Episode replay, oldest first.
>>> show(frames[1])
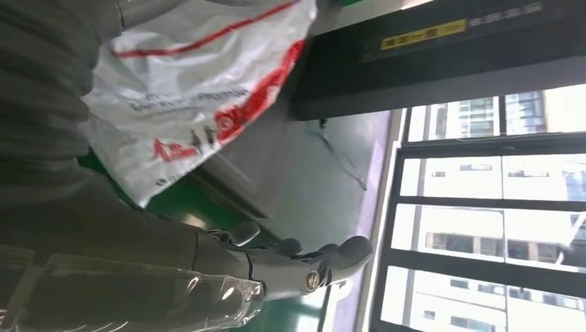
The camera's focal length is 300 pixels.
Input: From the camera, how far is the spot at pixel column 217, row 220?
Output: Around 0.380 meters
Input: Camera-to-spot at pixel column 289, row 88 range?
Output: Around 0.395 meters
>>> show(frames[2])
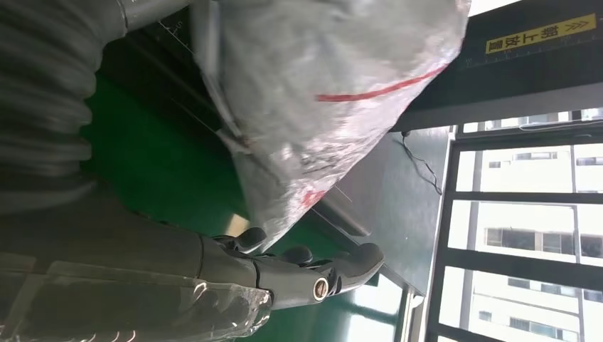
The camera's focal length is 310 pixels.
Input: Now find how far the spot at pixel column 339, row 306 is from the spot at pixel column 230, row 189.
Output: Around 0.263 meters
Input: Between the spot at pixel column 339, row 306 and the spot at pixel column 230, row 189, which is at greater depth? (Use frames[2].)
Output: The spot at pixel column 339, row 306
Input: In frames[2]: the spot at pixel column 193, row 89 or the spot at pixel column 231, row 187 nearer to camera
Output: The spot at pixel column 193, row 89
